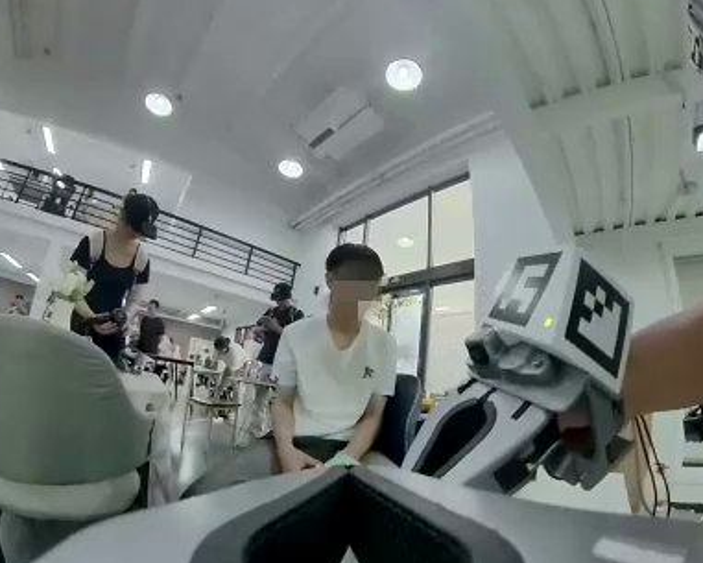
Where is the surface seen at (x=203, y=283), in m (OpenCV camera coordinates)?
(-2.984, -0.034, 5.313)

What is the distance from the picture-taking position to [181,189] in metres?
5.541

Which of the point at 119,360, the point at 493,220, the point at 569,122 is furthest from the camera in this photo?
the point at 493,220

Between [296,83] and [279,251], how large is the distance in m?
3.572

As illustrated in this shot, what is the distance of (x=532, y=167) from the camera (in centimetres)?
184.8

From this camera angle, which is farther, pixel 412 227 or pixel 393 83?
pixel 412 227

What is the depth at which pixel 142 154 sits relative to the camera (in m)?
4.965

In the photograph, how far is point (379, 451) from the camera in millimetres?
741

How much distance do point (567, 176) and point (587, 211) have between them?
0.693 m

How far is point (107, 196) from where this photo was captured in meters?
4.359

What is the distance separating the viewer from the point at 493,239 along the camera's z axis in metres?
3.655

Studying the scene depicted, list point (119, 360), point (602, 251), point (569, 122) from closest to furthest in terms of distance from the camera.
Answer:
point (119, 360), point (569, 122), point (602, 251)

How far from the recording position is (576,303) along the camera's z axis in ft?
0.396

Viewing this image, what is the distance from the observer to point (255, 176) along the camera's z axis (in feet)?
20.679

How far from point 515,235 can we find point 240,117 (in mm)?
5159

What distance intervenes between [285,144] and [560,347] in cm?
634.7

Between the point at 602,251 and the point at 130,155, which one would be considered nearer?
the point at 602,251

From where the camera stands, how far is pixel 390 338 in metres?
1.000

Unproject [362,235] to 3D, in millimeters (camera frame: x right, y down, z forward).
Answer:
(243, -1030, 6233)

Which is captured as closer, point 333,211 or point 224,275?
point 224,275

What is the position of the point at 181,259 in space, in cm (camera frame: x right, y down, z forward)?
(-328.2, -52.0, 500.6)

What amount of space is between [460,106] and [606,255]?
10.087ft

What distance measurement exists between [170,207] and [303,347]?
20.029ft
